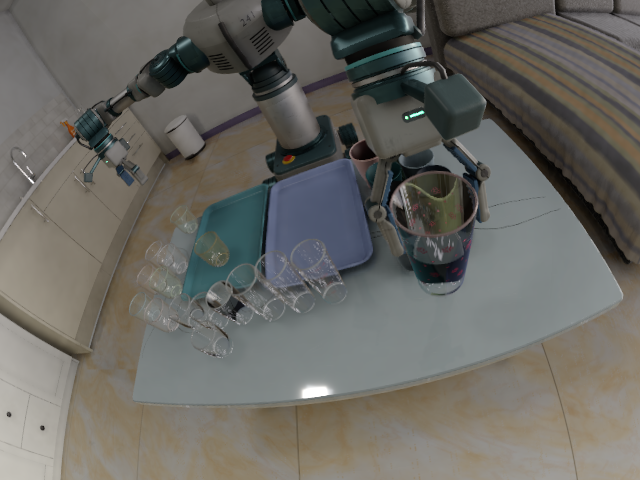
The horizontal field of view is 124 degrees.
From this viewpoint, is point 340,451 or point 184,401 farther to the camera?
point 340,451

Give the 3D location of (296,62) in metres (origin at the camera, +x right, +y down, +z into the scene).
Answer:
(-0.201, -1.519, 2.214)

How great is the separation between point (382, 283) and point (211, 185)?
178.9cm

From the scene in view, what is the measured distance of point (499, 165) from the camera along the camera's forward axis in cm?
57.7

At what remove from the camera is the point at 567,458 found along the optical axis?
43.7 cm

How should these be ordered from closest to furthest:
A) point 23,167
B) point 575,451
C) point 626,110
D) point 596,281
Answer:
point 596,281 < point 575,451 < point 626,110 < point 23,167

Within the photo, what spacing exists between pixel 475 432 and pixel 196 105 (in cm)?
299.6

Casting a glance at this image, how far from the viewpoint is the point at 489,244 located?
18.88 inches

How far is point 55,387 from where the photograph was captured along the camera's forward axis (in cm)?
115.6

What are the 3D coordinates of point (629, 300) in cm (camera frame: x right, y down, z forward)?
(103.0, 20.1, 58.0)

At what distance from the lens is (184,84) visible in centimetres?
223.8

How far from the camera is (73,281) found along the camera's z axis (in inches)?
56.82

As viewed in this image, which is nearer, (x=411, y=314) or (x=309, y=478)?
(x=411, y=314)

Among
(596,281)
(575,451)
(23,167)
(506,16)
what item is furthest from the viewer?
(23,167)

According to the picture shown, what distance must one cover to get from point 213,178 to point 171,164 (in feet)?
3.359

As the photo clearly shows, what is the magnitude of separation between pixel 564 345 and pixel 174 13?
10.218ft

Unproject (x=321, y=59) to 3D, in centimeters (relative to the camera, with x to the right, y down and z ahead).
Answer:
(1.3, -154.3, 220.7)

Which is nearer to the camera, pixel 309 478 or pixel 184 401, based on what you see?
pixel 184 401

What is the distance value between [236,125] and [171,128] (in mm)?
624

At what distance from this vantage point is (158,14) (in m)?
1.697

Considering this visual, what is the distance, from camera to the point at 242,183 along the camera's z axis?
1.834 meters

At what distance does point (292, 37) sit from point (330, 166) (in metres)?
1.954

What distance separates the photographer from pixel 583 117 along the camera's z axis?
68.2 centimetres
